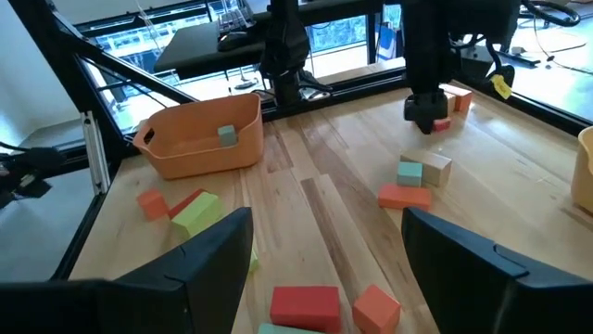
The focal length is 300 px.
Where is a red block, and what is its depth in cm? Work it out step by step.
Location: (306, 305)
Opposite edges: (271, 309), (339, 309)
Apparent size = 339 − 271 = 68 px
True size ≈ 6.0 cm
Depth = focal length × true size ÷ apparent size = 300 × 6.0 ÷ 68 = 26.5 cm
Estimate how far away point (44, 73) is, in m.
2.649
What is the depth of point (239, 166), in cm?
49.9
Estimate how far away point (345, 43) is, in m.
3.313
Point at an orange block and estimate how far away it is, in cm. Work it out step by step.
Location: (398, 198)
Opposite edges: (379, 195), (431, 199)
Apparent size = √((431 − 379)² + (199 − 195)²) = 52 px
True size ≈ 6.3 cm
Depth = focal length × true size ÷ apparent size = 300 × 6.3 ÷ 52 = 36.3 cm
